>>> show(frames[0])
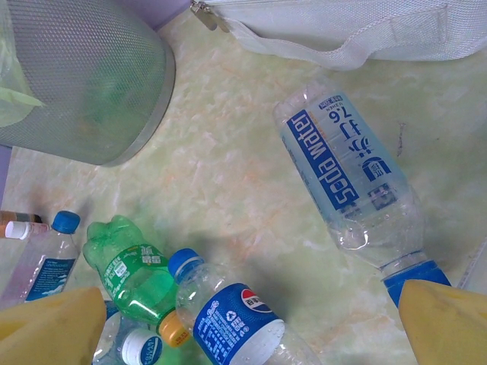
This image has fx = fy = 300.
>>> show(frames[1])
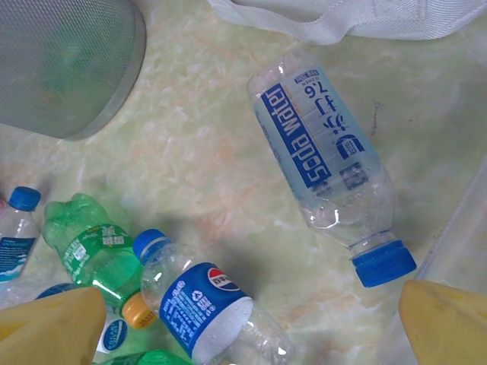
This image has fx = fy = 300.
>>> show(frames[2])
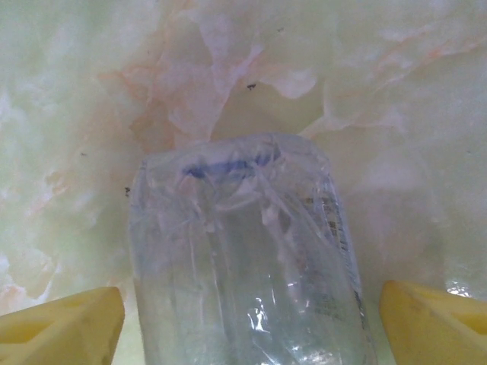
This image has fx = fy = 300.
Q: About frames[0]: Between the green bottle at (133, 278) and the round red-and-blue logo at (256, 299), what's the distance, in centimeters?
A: approximately 12 centimeters
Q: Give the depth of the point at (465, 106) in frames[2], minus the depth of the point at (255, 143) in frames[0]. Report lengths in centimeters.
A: -21 centimeters
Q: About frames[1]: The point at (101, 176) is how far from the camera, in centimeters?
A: approximately 36 centimeters
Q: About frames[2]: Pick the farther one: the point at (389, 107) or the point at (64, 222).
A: the point at (64, 222)
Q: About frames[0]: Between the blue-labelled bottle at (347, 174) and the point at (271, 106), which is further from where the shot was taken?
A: the point at (271, 106)
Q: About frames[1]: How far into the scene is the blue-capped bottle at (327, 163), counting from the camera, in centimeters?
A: approximately 17 centimeters
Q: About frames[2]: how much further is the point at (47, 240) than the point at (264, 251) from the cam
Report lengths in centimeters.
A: approximately 4 centimeters
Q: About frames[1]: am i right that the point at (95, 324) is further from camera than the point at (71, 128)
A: no
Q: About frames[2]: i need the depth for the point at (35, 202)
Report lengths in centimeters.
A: approximately 12 centimeters
